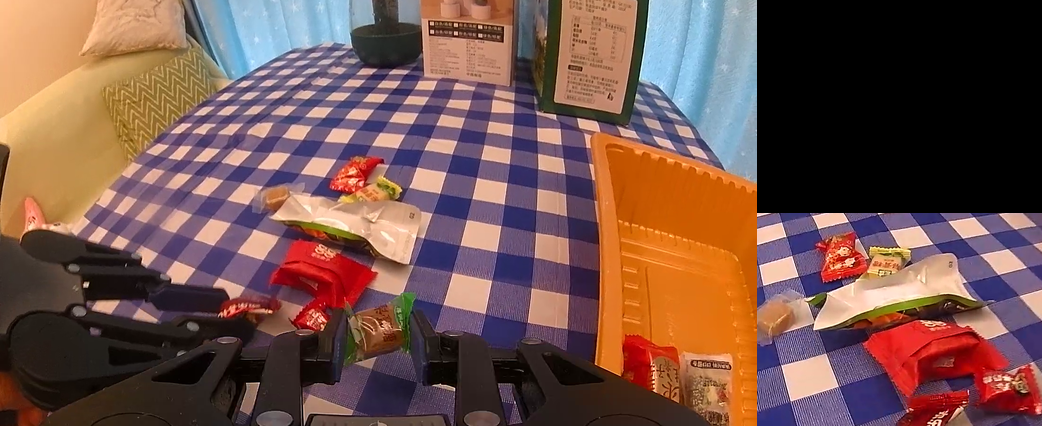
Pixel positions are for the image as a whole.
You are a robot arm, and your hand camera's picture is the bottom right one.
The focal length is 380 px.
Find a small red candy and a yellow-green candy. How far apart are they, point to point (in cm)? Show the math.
Small red candy: at (1007, 388), depth ~ 18.6 cm
Yellow-green candy: at (888, 261), depth ~ 26.5 cm
Difference in the image plane ~ 10.6 cm
Depth difference = 26.5 - 18.6 = 7.9 cm
Distance = sqrt(difference in the image plane**2 + depth difference**2) = sqrt(10.6**2 + 7.9**2) = 13.2 cm
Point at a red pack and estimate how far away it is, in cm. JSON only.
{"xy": [936, 355], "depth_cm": 19.3}
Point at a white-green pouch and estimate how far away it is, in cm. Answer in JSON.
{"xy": [895, 295], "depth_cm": 22.8}
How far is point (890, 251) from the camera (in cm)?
28.0
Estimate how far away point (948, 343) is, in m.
0.20
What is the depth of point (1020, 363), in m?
0.22
